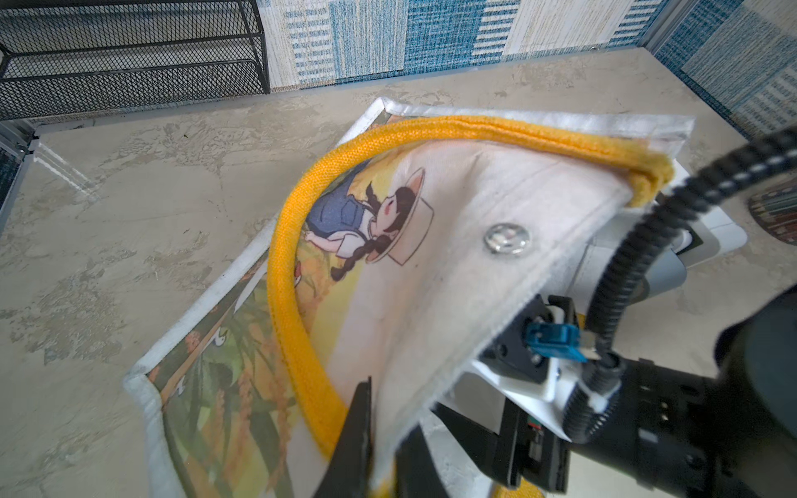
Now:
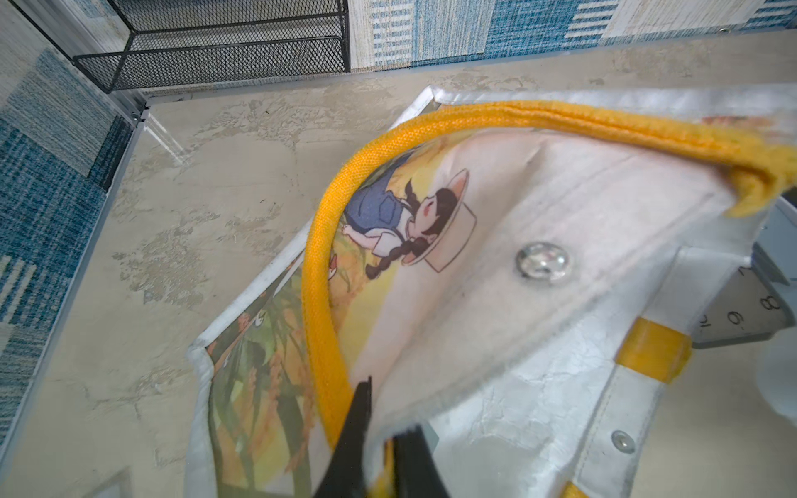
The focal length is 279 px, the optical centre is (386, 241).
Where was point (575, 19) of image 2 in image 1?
[479, 39]
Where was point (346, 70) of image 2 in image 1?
[266, 91]
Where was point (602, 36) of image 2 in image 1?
[502, 54]
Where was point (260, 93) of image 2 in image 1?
[176, 117]
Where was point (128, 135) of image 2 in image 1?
[12, 169]
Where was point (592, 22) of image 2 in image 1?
[492, 41]
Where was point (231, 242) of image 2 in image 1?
[152, 280]
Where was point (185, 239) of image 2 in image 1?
[95, 284]
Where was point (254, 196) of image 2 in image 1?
[176, 226]
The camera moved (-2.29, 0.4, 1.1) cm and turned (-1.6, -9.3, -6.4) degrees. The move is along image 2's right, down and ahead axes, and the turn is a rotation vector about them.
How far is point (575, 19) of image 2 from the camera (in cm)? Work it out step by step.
Match in image 1: (479, 39)
Lens distortion: small, but non-square pixels can throw off triangulation
Depth by eye ≈ 47.3 cm
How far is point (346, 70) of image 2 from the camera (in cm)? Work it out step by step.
Match in image 1: (266, 91)
Lens distortion: small, but non-square pixels can throw off triangulation
Depth by eye ≈ 36.7 cm
